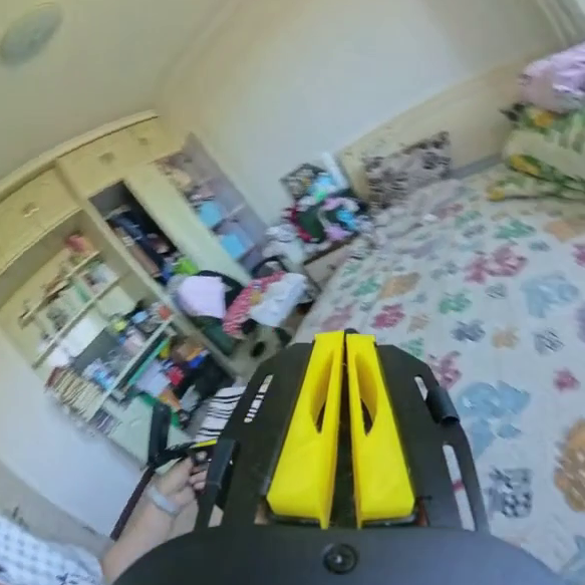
Question: For the spot at pixel [121, 329] and the spot at pixel [359, 148], which is farther from the camera?
Answer: The spot at pixel [121, 329].

Question: is the spot at pixel [494, 519] more distant from the lens than the spot at pixel [580, 497]
Answer: yes

Question: Does the spot at pixel [381, 116] appear closer to the camera than the spot at pixel [218, 125] in this picture?
Answer: yes

Question: Find the depth of the spot at pixel [147, 295].
Answer: 9.9 feet.

